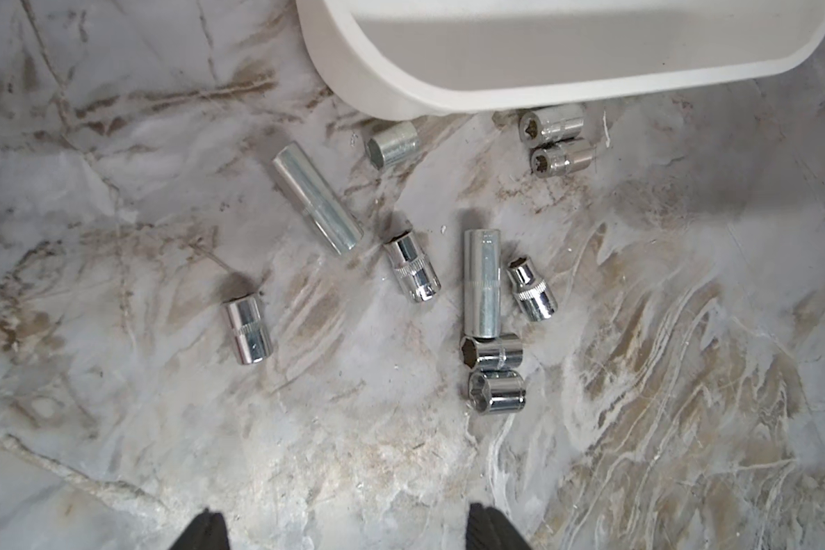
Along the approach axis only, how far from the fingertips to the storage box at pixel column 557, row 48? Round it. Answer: Approximately 0.19 metres.
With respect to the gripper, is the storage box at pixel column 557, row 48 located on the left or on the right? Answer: Right.
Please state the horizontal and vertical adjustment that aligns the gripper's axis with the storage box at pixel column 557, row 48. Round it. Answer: 0.10 metres to the right, 0.07 metres up.
